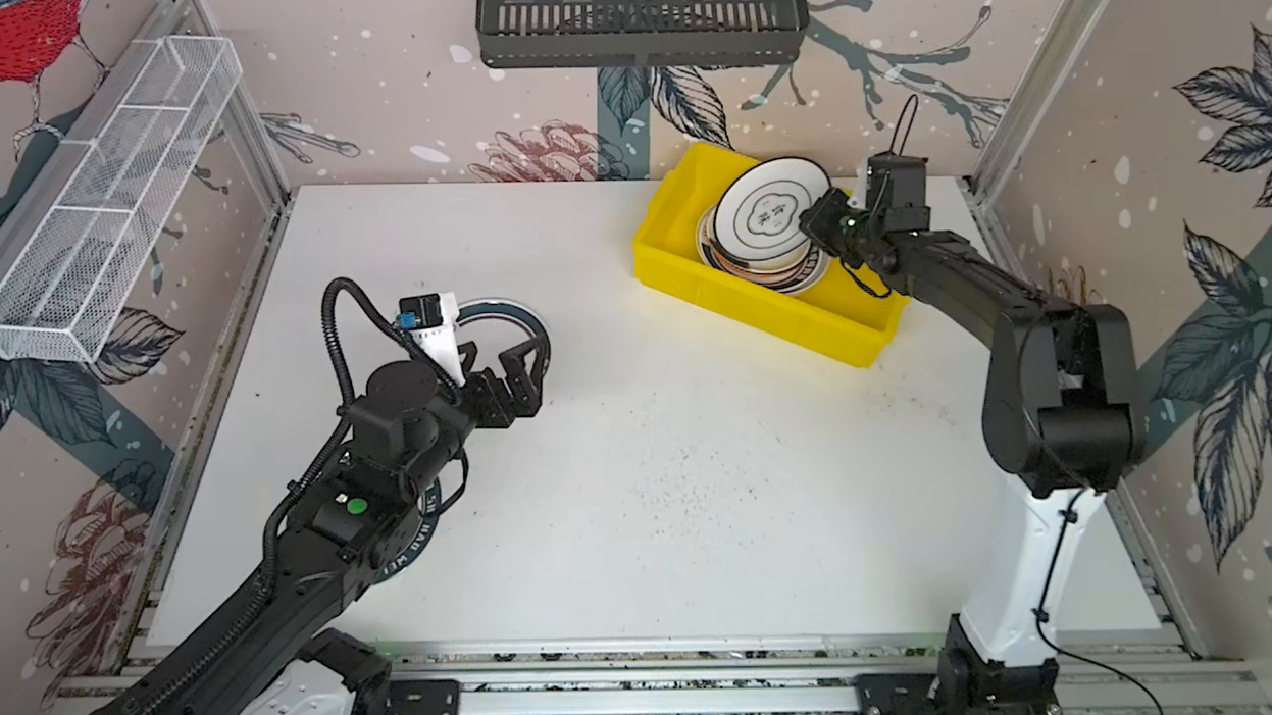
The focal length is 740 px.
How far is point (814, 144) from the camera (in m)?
1.200
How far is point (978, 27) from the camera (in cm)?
107.9
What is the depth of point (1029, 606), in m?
0.614
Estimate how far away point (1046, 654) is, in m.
0.636
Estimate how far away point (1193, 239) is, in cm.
82.9
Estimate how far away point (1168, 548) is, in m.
0.885
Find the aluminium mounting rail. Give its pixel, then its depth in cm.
(652, 710), 76.3 cm
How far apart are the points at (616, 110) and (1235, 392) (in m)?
0.848
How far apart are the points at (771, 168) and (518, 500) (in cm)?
59.6
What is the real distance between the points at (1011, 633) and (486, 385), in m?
0.498
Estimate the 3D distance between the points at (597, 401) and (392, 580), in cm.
32.7
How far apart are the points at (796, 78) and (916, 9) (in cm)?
19.0
